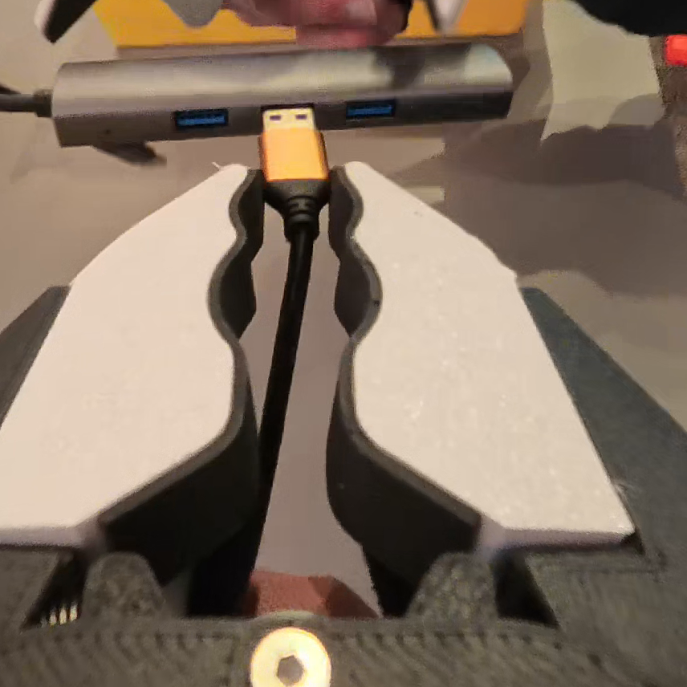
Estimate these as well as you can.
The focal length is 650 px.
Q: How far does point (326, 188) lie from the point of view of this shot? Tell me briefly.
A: Around 129 millimeters.
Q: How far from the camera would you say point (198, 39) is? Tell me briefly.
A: 391 millimeters or so.
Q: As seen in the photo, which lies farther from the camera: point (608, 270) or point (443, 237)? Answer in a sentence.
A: Point (608, 270) is the more distant one.
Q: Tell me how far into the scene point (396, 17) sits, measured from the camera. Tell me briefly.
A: Around 220 millimeters.
